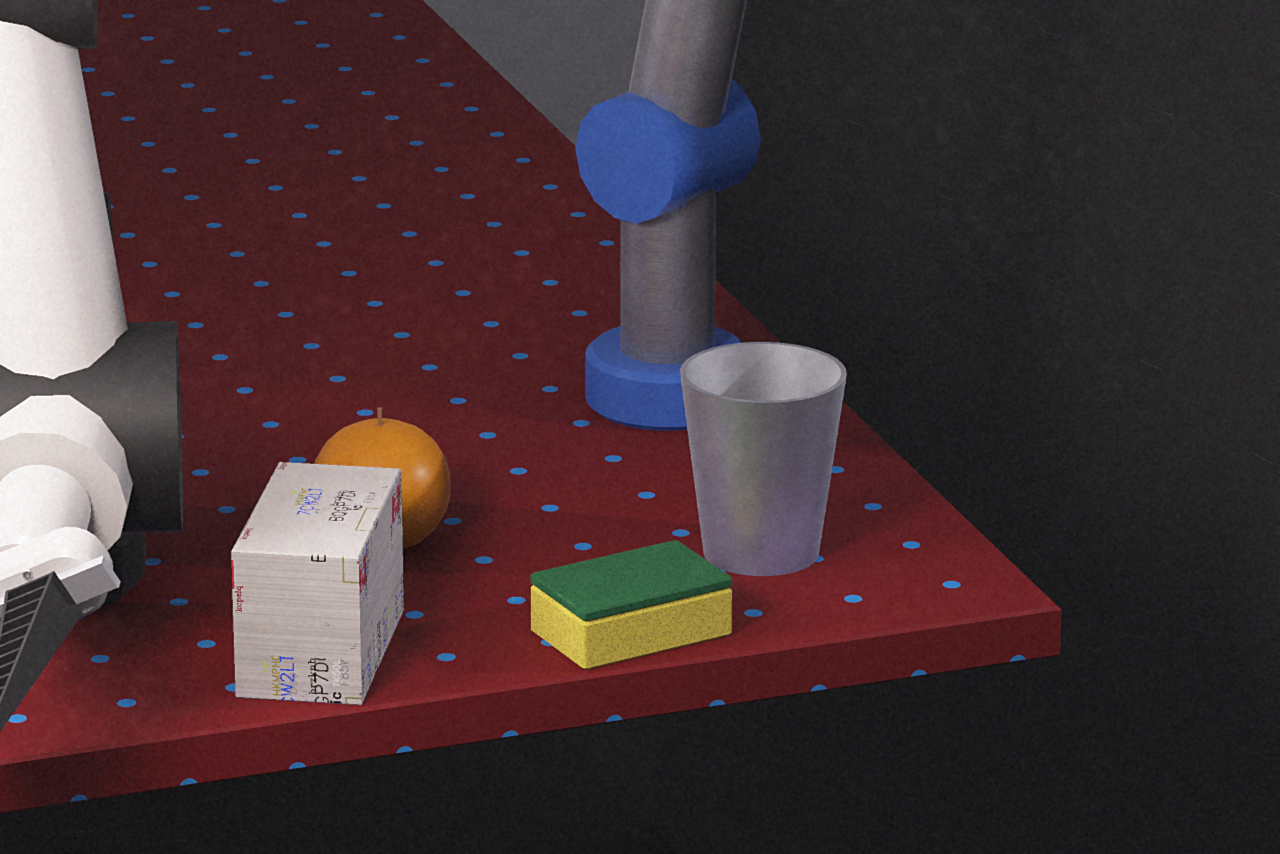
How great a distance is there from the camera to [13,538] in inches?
95.93

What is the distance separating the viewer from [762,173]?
4.01m

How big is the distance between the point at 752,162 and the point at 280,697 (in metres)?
0.51

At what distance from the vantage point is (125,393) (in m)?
2.52

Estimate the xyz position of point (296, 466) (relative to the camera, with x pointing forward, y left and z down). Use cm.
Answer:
(264.8, 18.0, 2.1)

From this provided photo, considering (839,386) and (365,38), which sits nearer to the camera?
(839,386)

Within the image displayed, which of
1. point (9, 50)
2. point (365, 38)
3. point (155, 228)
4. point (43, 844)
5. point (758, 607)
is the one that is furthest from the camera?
point (43, 844)

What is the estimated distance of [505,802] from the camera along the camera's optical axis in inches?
178.47

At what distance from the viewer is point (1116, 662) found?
3.46m

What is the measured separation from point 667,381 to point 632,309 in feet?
0.16

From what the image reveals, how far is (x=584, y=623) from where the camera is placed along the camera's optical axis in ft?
8.52

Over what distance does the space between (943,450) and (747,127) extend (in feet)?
2.82

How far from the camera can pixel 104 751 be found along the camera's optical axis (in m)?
2.52

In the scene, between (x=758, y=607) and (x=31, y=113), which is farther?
(x=758, y=607)

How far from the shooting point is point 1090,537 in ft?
11.39

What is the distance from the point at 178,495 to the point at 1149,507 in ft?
3.33

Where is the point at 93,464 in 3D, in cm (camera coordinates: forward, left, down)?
(249.4, 27.0, 1.9)
